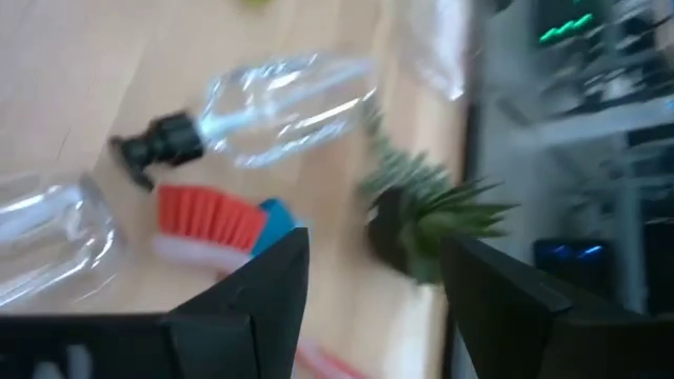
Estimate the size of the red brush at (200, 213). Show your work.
Actual size ≈ 6.5 cm
Endpoints: (158, 204), (263, 227)
Size in the image = sqrt((263 - 158)^2 + (227 - 204)^2) = 107 px
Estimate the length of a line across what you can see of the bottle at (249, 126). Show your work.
Actual size ≈ 7.8 cm
Endpoints: (228, 72), (265, 165)
Size in the image = sqrt((265 - 228)^2 + (165 - 72)^2) = 100 px
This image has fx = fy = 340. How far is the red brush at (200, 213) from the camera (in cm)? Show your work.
Depth = focal length * actual size / size in the image = 340 * 6.5 / 107 = 20.7 cm
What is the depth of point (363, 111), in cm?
36.5
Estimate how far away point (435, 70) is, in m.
0.47
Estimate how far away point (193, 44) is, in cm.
25.0
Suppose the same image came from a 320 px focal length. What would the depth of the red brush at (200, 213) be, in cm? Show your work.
Depth = focal length * actual size / size in the image = 320 * 6.5 / 107 = 19.4 cm
